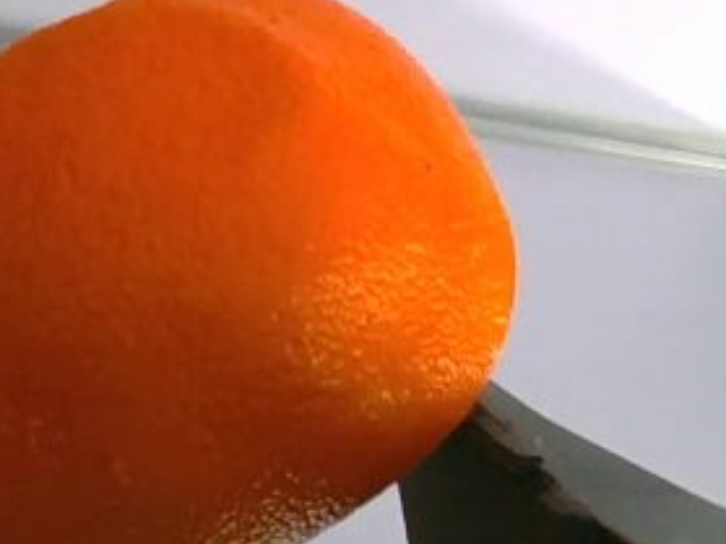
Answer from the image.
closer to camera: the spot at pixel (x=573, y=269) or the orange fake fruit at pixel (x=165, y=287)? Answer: The orange fake fruit at pixel (x=165, y=287).
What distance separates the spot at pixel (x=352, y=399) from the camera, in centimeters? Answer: 9.7 centimeters.
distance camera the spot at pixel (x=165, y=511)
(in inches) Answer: 3.8 inches.
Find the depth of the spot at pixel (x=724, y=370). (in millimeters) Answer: 1024 millimeters.
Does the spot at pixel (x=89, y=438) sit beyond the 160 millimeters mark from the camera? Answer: Nope.
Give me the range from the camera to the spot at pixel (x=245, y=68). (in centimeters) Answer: 9.4 centimeters.
